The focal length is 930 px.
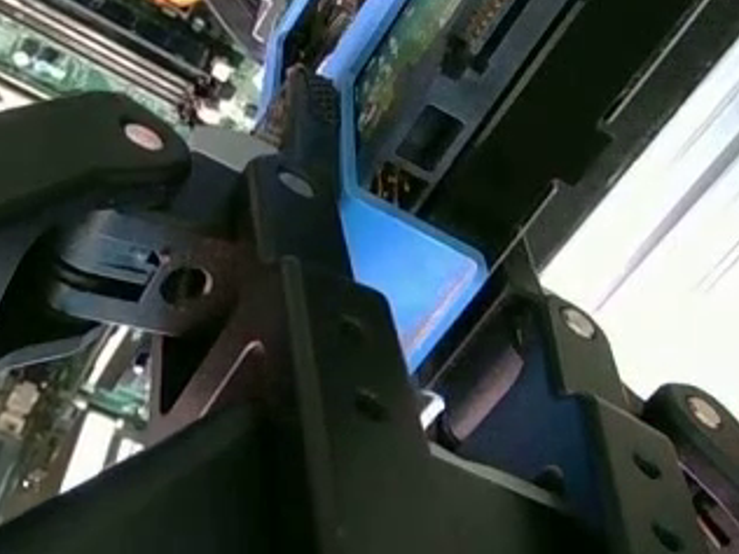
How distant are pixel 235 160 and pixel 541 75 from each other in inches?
1.84

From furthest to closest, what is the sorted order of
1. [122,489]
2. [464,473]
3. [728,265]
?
[728,265] → [464,473] → [122,489]

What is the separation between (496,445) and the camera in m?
0.123

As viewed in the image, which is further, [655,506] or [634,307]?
[634,307]

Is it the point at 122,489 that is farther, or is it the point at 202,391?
the point at 202,391

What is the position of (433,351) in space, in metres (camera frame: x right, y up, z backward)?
(0.010, -0.011, -0.143)

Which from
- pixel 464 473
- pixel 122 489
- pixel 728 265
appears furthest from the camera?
pixel 728 265

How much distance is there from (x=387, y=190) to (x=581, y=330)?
0.120ft

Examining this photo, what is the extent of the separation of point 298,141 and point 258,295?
38mm

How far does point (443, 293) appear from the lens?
0.445 ft

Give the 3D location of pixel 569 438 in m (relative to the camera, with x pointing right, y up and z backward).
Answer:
(0.022, -0.018, -0.106)

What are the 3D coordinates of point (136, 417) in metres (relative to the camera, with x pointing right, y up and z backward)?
(-0.124, -0.075, -0.494)

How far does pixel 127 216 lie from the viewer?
0.105 metres

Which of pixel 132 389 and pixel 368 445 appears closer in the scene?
pixel 368 445

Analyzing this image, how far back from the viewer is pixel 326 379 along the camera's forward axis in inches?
3.34

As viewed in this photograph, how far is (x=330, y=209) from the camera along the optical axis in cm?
11.6

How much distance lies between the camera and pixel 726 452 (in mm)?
119

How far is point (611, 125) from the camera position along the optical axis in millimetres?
138

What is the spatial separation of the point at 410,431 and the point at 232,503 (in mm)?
18

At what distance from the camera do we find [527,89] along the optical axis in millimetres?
136

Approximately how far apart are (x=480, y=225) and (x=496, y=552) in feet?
0.219

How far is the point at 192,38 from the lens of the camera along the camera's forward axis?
0.374m

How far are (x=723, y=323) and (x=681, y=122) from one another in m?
0.120
